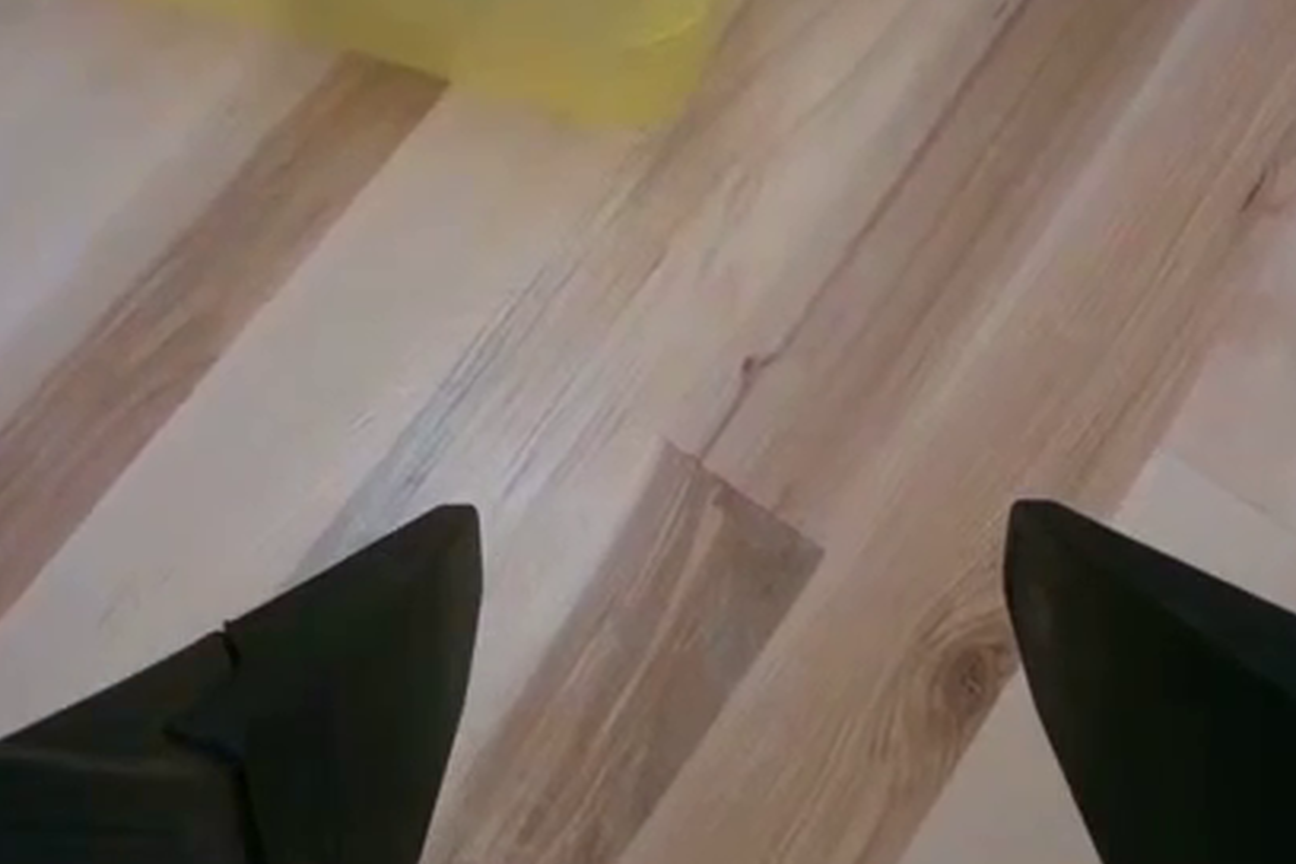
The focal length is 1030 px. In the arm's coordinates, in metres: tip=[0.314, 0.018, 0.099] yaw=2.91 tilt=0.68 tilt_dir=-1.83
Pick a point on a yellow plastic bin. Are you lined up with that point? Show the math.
Yellow plastic bin: pixel (563, 33)
Going straight down, the gripper lands at: (699, 638)
Offset right in the picture ≈ -0.027 m
Offset up in the picture ≈ 0.111 m
Picture right, in the arm's axes = (cos(yaw), sin(yaw)) = (cos(2.91), sin(2.91)) = (-0.973, 0.230)
Picture up, in the arm's axes = (-sin(yaw), cos(yaw)) = (-0.230, -0.973)
Move = offset right × picture right + offset up × picture up = -0.027 × (-0.973, 0.230) + 0.111 × (-0.230, -0.973) = (0.001, -0.114) m
Target = tip + move = (0.314, 0.018) + (0.001, -0.114) = (0.315, -0.096) m
Distance to move = √(0.001² + (-0.114)²) = 0.114 m
Lined up (within 0.02 m)? 0.114 ≥ 0.02, so no
